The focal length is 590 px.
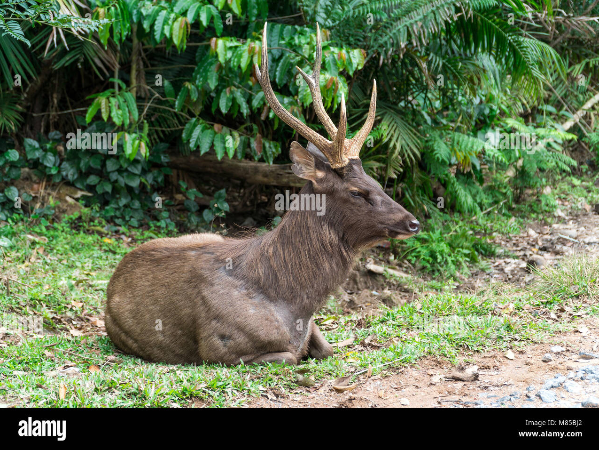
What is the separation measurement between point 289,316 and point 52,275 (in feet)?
10.3

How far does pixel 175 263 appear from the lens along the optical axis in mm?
4911

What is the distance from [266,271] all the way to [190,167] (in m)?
4.36

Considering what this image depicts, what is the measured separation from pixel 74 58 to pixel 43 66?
99 centimetres

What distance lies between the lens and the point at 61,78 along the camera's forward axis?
837 centimetres

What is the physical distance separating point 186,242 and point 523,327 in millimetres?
2939

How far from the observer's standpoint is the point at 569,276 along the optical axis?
562 cm

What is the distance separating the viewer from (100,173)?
8.36 metres

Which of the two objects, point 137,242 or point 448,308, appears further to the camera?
point 137,242

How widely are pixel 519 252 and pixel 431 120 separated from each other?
2417mm

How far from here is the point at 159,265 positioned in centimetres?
497

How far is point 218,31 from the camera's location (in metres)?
6.07

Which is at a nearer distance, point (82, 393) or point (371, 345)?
point (82, 393)

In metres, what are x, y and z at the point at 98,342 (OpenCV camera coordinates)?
(-1.73, 1.01, 5.10)

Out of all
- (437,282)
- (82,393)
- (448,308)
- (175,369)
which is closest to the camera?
(82,393)

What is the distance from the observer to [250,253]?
4.69 meters

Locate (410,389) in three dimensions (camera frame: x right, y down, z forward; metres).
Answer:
(0.74, 1.09, 3.96)

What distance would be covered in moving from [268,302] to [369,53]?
3.96 m

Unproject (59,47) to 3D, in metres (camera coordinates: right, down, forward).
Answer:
(-2.89, -2.13, 7.13)

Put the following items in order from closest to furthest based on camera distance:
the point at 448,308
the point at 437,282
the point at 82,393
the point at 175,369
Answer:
1. the point at 82,393
2. the point at 175,369
3. the point at 448,308
4. the point at 437,282

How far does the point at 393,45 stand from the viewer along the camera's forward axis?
7237 millimetres

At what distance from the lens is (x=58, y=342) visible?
4.85 m

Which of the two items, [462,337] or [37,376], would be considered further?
[462,337]
